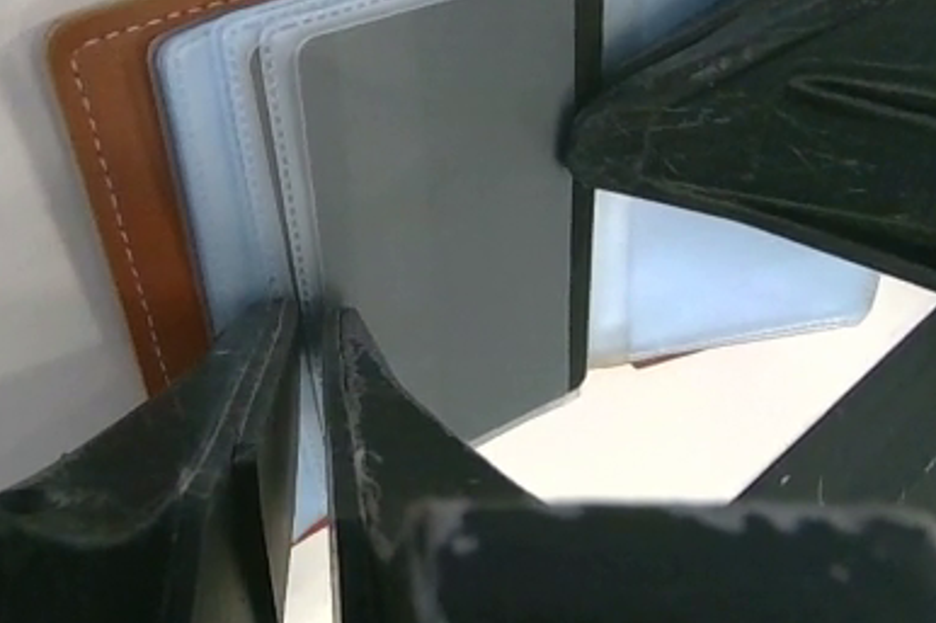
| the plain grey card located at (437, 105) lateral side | Right |
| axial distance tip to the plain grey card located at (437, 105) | 25 millimeters |
